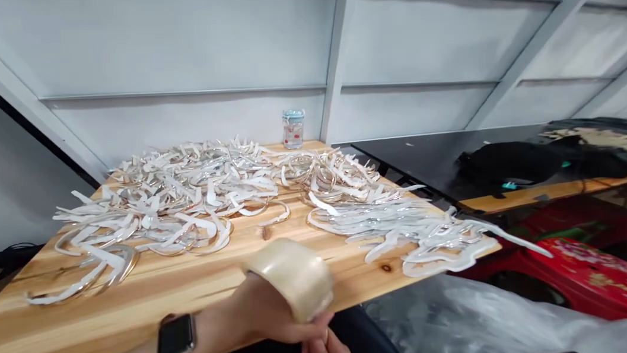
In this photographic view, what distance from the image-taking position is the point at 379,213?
0.398m

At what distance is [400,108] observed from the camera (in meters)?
0.955

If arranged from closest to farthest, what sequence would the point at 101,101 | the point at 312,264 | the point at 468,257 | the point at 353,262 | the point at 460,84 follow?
the point at 312,264
the point at 353,262
the point at 468,257
the point at 101,101
the point at 460,84

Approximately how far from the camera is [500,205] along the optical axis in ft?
1.694

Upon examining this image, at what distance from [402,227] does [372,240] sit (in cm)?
7.1

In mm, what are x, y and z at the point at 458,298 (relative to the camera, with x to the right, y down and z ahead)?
(457, 523, 607)

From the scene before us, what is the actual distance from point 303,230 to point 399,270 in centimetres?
17.6

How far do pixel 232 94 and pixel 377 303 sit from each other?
123.6 cm

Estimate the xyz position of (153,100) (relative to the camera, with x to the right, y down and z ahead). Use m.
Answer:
(-0.525, -0.334, 0.589)

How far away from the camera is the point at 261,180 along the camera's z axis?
0.515 meters

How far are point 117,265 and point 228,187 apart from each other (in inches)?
10.86

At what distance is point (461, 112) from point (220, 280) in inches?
54.98

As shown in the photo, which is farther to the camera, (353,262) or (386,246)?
(386,246)

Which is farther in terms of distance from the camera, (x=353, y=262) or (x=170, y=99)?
(x=170, y=99)

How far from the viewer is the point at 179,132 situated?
2.104 feet

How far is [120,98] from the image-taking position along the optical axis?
557 mm

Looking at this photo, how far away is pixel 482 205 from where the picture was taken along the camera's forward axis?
50.9cm

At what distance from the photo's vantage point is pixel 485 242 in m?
0.364

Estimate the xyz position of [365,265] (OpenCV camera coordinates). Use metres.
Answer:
(0.083, 0.191, 0.294)

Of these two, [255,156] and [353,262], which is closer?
[353,262]

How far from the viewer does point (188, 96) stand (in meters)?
0.621

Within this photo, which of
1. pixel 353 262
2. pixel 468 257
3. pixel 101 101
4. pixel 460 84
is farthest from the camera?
pixel 460 84

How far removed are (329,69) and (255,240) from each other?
791 millimetres
